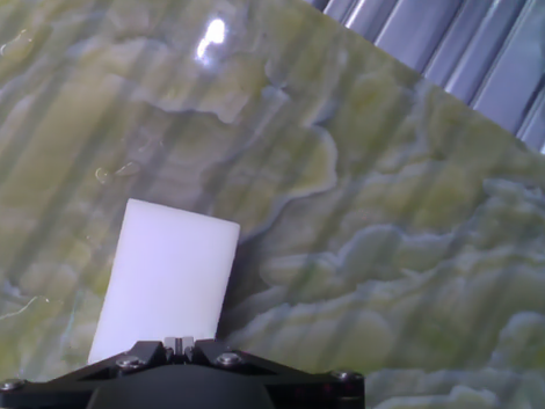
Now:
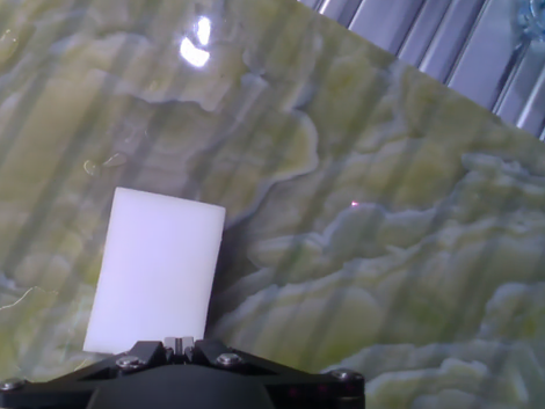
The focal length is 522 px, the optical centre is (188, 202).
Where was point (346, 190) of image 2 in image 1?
[363, 210]
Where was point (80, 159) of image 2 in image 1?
[92, 166]
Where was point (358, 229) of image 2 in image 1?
[374, 251]
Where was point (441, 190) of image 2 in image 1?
[460, 215]
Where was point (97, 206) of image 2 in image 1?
[107, 216]
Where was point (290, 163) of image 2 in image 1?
[307, 180]
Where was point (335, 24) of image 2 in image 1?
[361, 39]
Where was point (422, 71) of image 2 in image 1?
[448, 91]
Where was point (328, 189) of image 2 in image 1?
[345, 208]
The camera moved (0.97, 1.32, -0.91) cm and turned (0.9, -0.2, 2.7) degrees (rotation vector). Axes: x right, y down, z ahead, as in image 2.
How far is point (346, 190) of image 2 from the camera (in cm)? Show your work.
In image 1: (363, 210)
Lens distortion: small
With the camera's turn undone = (363, 210) rotated by (-0.9, 0.2, -2.7) degrees = (365, 210)
Disparity in y = 210 - 190 = 20 px
Pixels from centre = 210 - 202 = 8 px
Depth = (focal length * move down - pixels from centre * move ahead) / disparity = (522 * 1.32 - 8 * (-0.91)) / 20 = (689.04 - (-7.28)) / 20 = 696.32 / 20 = 34.8 cm
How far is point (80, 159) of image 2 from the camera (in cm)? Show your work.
In image 1: (92, 166)
Lens distortion: small
With the camera's turn undone = (92, 166) rotated by (-0.9, 0.2, -2.7) degrees = (93, 179)
Disparity in y = 179 - 159 = 20 px
Pixels from centre = 179 - 202 = -23 px
Depth = (focal length * move down - pixels from centre * move ahead) / disparity = (522 * 1.32 - (-23) * (-0.91)) / 20 = (689.04 - 20.93) / 20 = 668.11 / 20 = 33.4 cm
